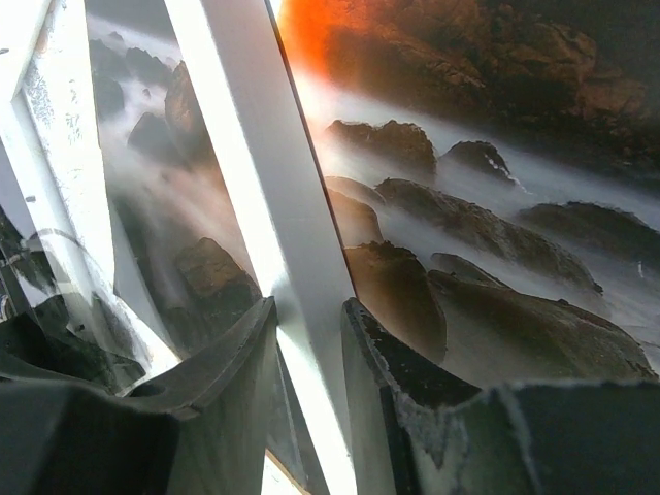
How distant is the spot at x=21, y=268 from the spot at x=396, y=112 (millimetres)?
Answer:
449 millimetres
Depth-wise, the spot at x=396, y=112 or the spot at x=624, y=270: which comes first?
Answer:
the spot at x=624, y=270
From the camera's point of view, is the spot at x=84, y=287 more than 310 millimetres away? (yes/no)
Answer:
yes
